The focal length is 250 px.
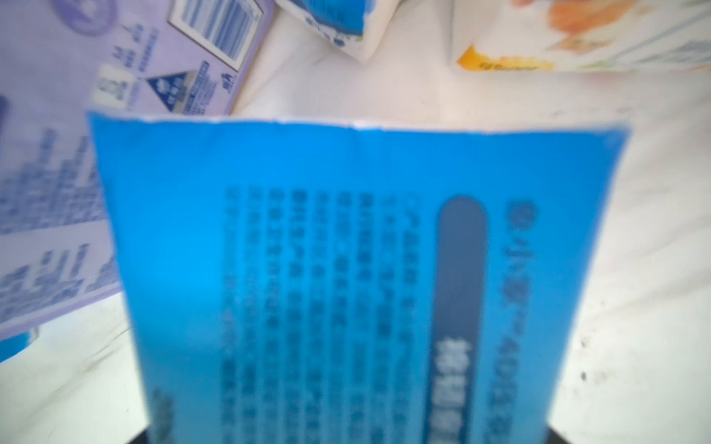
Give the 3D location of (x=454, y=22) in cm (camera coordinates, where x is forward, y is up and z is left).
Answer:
(10.7, 7.7, -4.6)

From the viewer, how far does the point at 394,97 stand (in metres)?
0.115

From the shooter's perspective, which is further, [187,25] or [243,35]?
[243,35]

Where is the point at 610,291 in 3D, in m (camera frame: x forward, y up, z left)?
(0.124, -0.037, -0.132)

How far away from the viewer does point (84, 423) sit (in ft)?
0.505

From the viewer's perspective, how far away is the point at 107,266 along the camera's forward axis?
0.309 ft

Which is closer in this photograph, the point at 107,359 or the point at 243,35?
the point at 243,35

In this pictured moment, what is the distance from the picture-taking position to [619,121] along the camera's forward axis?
11.1cm

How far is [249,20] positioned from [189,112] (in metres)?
0.041

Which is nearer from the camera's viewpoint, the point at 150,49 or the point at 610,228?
the point at 150,49

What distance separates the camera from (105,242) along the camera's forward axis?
0.088 metres

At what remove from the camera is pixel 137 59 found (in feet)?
0.224

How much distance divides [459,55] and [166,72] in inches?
4.25

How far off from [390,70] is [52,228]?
12.9 cm

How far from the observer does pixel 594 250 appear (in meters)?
0.122

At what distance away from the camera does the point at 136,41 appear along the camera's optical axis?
2.60 inches

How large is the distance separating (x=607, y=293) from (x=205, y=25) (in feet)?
0.672
